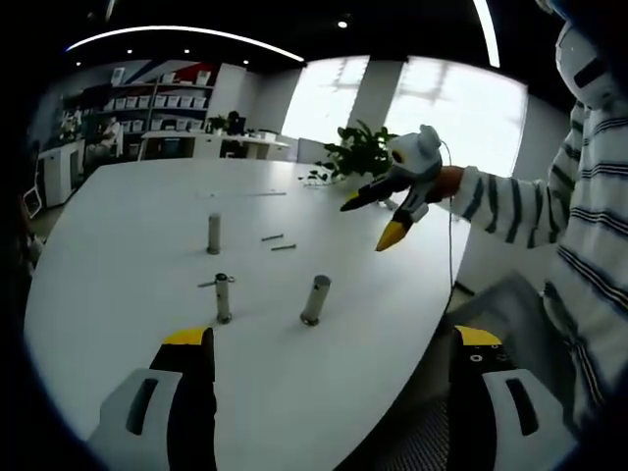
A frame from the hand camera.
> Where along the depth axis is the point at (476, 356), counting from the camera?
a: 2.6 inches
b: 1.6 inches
a
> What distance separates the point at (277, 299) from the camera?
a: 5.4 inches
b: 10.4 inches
b
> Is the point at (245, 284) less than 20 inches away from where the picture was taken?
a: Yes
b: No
a
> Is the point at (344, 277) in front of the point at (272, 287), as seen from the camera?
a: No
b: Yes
a
